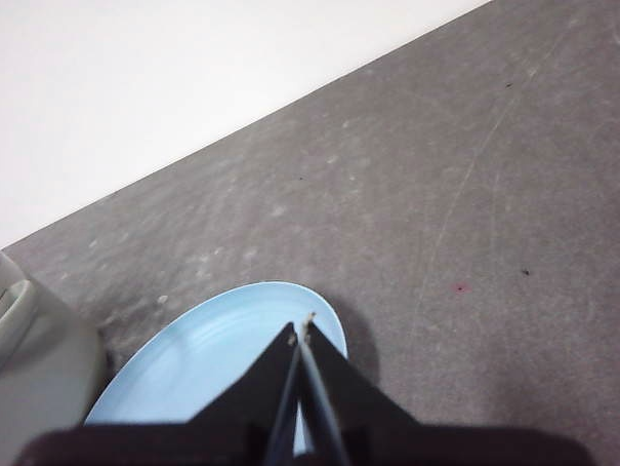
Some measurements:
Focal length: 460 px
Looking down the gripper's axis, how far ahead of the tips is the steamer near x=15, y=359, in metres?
Still 0.122 metres.

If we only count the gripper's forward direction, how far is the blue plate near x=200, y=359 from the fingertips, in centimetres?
I'd say 18.1 centimetres.

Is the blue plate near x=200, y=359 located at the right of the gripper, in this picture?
no

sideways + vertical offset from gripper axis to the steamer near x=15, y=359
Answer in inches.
It's 6.8 inches left and 3.7 inches down in the gripper's frame.

